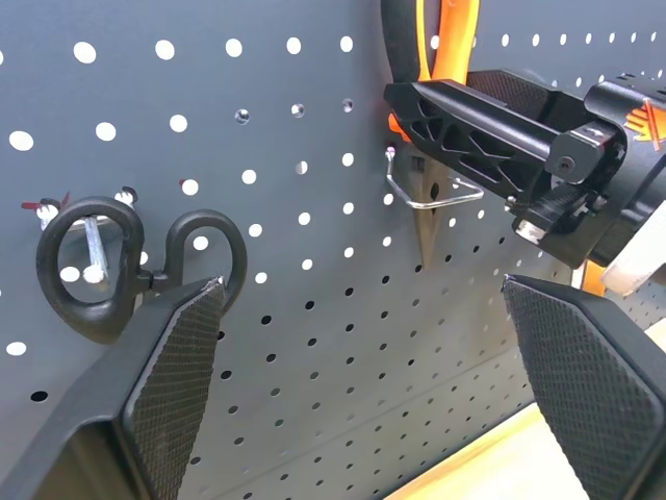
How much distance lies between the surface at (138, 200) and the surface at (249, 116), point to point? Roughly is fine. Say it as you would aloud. five centimetres
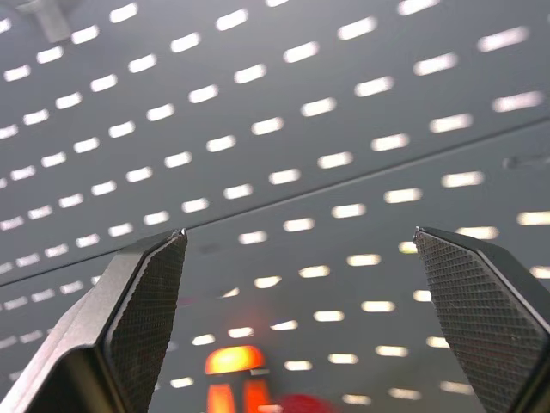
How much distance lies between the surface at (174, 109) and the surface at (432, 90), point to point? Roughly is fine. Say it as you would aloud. thirteen centimetres
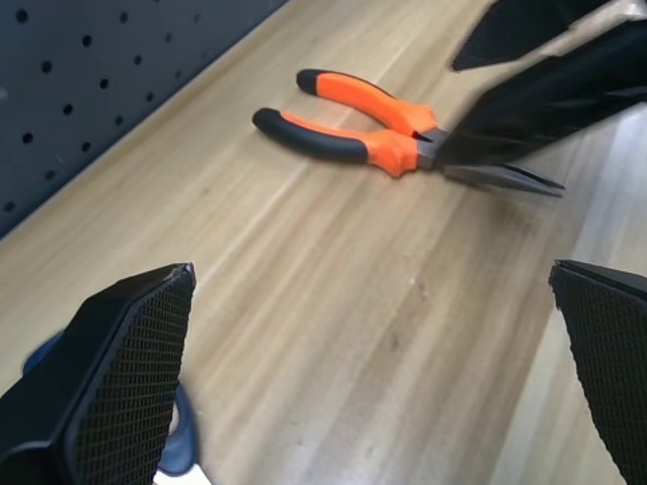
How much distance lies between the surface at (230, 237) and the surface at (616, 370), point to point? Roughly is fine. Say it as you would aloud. nineteen centimetres
